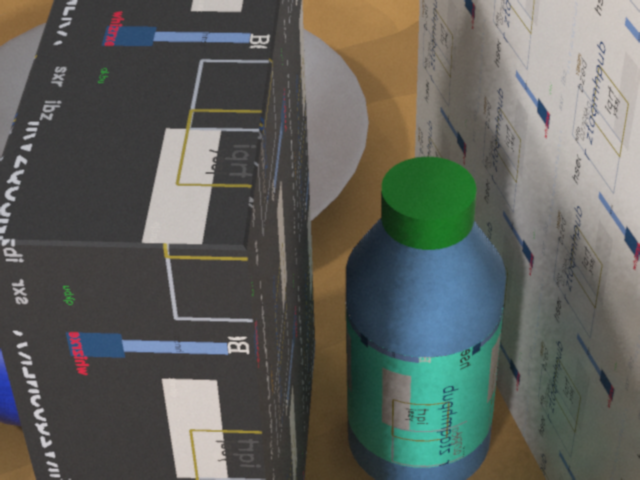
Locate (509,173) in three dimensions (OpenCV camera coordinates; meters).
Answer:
(0.064, -0.023, 0.481)

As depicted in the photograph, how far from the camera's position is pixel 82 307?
32.3 centimetres

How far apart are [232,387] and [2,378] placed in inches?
7.25

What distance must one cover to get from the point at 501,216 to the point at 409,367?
68mm

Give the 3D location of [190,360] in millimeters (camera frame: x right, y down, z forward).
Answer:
(-30, 28, 334)

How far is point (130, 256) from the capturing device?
0.311m

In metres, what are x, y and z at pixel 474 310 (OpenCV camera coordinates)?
(0.050, 0.023, 0.458)

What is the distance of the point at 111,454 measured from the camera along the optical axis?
1.185 ft

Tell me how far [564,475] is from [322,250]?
159 mm

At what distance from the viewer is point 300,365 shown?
0.484m

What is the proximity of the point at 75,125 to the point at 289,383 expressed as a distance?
5.17 inches

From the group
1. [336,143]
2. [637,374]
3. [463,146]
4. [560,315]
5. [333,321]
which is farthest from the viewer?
[336,143]

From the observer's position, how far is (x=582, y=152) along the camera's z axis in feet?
1.367

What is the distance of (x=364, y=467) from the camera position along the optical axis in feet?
1.712

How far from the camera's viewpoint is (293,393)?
45.5 cm

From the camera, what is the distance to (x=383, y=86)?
68.8 centimetres

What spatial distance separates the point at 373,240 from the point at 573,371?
0.078 m

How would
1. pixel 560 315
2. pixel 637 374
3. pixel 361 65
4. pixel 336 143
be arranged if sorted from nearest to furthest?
pixel 637 374, pixel 560 315, pixel 336 143, pixel 361 65

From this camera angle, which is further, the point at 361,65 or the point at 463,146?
the point at 361,65

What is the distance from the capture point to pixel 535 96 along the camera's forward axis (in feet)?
1.452

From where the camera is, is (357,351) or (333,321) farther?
(333,321)

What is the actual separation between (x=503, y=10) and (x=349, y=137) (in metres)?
0.185

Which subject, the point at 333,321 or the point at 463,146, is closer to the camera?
the point at 463,146
